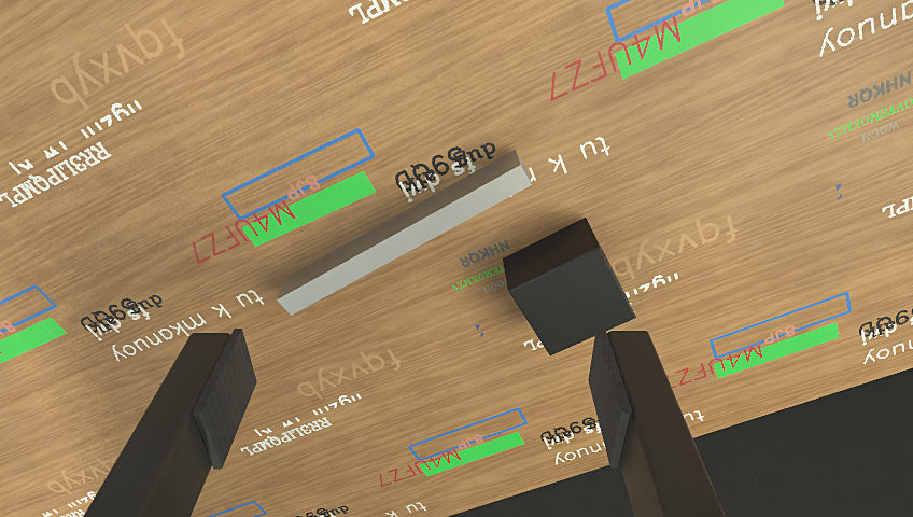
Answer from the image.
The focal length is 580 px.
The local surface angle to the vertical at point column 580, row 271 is 90°.
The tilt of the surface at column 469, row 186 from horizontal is 89°.
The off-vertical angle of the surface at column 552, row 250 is 0°.
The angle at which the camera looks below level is 60°.
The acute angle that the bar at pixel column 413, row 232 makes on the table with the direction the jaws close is 30°.
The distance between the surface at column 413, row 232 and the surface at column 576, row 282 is 3 in.
